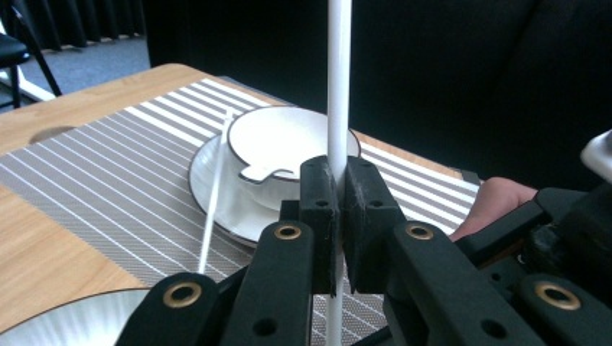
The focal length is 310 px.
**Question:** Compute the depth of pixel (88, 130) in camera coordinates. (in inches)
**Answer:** 14

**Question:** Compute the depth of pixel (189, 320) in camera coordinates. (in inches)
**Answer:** 2

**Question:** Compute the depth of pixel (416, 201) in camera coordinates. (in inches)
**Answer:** 14

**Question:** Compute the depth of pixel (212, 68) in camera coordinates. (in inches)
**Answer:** 58

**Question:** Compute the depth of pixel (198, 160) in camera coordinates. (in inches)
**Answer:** 12

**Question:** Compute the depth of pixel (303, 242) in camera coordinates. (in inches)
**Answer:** 3

